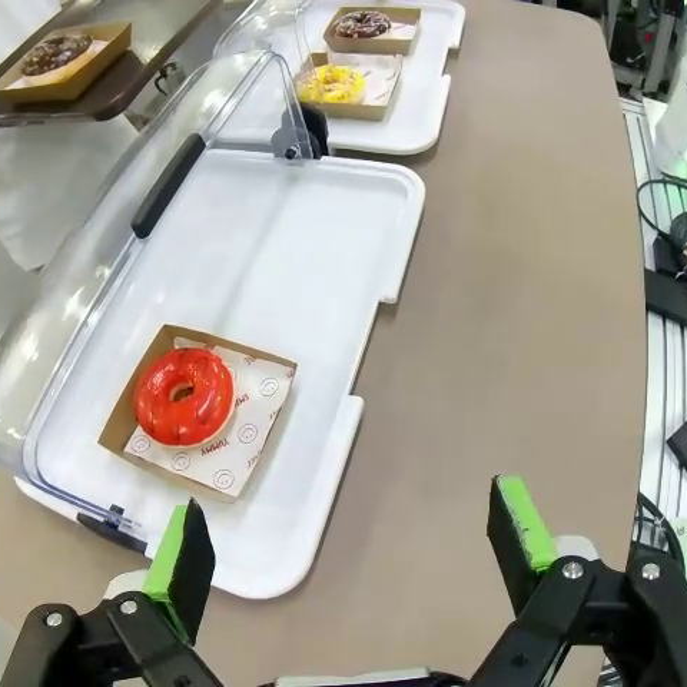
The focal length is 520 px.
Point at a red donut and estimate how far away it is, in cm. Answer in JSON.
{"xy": [185, 392], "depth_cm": 42.0}
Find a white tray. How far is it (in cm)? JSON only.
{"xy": [296, 258], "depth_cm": 52.4}
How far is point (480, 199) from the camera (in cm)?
57.7
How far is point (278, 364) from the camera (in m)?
0.460
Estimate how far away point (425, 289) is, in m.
0.510
